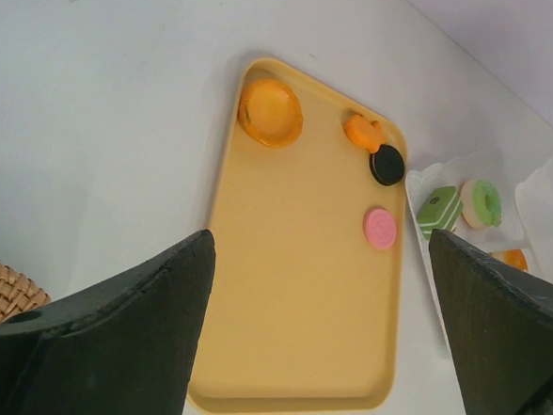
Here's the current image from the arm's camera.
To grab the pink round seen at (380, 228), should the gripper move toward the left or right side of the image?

right

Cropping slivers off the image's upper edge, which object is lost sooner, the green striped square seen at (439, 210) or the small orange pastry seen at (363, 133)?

the small orange pastry

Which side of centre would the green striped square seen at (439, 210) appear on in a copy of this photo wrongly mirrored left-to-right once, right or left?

left

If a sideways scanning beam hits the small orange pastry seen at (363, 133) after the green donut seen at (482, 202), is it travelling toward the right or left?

left

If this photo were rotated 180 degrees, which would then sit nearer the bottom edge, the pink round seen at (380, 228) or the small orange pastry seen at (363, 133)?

the small orange pastry

